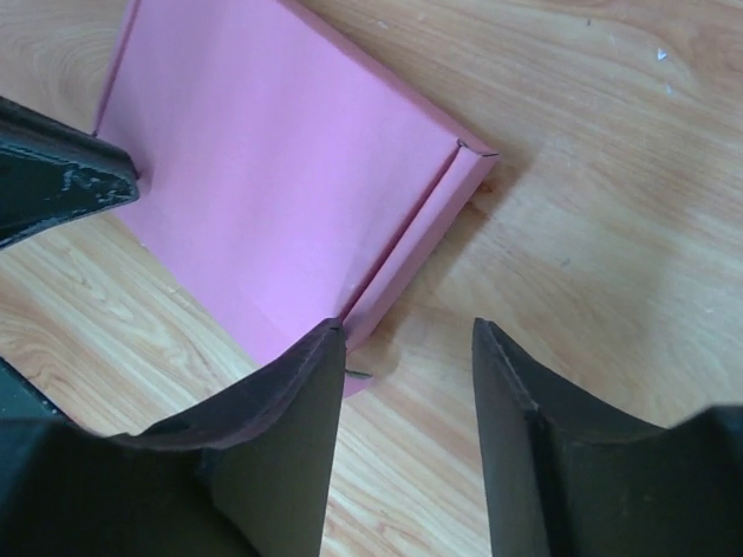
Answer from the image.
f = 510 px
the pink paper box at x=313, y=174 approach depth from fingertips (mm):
33
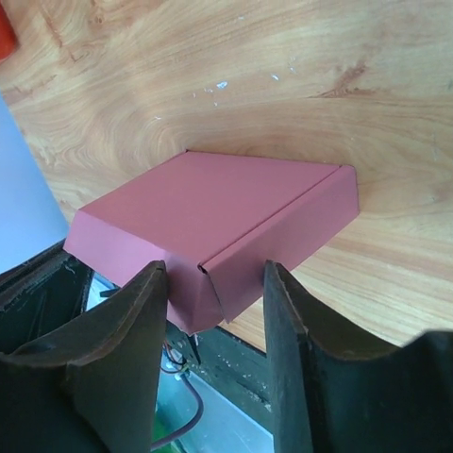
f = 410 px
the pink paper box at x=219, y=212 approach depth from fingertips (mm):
26
